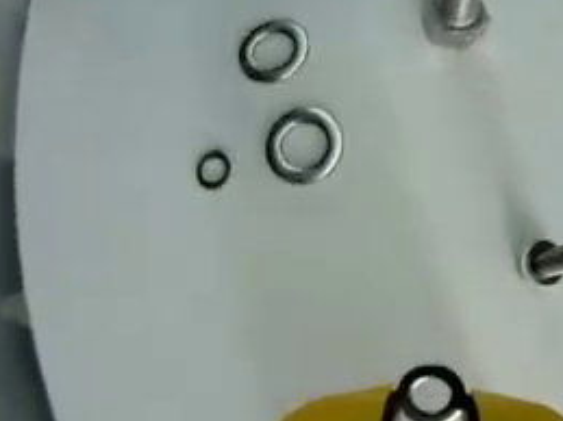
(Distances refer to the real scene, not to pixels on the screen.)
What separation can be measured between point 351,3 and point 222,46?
0.07m

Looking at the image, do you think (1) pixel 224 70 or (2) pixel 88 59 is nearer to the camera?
(1) pixel 224 70

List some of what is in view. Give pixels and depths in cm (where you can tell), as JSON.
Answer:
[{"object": "small bolt", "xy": [561, 254], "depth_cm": 13.3}, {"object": "small washer", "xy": [429, 396]}]

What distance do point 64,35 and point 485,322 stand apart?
29.6cm

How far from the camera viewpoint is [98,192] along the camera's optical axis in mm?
231

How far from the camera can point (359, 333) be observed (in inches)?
7.21

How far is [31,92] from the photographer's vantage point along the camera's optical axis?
264 mm

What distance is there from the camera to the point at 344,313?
0.19 metres

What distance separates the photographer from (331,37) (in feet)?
0.70

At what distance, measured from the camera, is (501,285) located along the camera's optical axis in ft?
0.56

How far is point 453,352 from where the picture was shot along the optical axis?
0.17 m

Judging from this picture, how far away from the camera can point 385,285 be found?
18.4 cm

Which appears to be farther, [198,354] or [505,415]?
[198,354]

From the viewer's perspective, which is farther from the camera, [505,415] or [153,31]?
[153,31]

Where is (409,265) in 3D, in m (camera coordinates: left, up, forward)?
(-0.052, -0.023, 0.183)

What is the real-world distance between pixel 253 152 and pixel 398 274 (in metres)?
0.09

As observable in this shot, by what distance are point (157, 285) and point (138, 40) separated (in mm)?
137

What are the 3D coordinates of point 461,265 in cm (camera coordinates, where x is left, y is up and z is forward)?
(-7.3, -2.3, 17.8)
